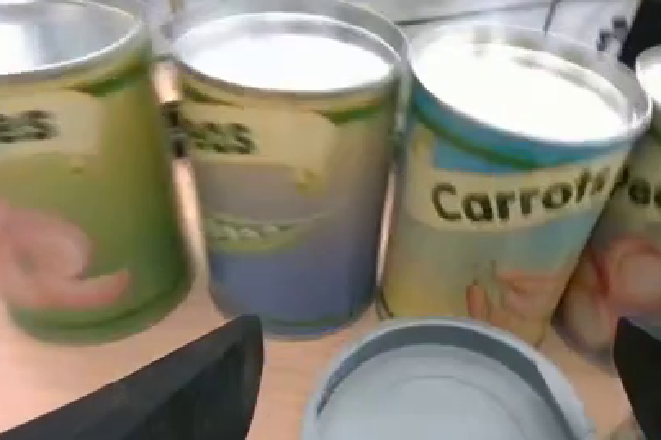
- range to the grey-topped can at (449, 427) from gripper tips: 2.3 centimeters
